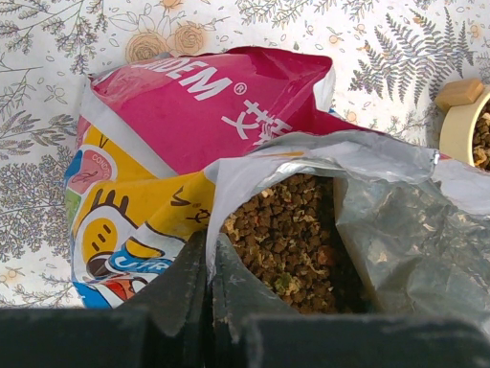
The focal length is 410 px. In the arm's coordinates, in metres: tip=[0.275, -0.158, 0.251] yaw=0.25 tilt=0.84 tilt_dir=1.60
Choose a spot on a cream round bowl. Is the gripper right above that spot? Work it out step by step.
Cream round bowl: pixel (456, 135)
Where the gripper would land: (151, 195)
Error right in the image ≈ 0.299 m
Error up in the image ≈ 0.059 m
Image right, in the arm's axes = (cos(yaw), sin(yaw)) = (cos(0.25), sin(0.25)) = (0.969, 0.247)
Image up, in the arm's axes = (-sin(yaw), cos(yaw)) = (-0.247, 0.969)
Move = error right × image right + error up × image up = 0.299 × (0.969, 0.247) + 0.059 × (-0.247, 0.969) = (0.275, 0.131) m
Goal = tip + move = (0.275, -0.158) + (0.275, 0.131) = (0.550, -0.027) m
Length of the move = √(0.275² + 0.131²) = 0.305 m
Lined up (within 0.02 m)? 0.305 ≥ 0.02, so no
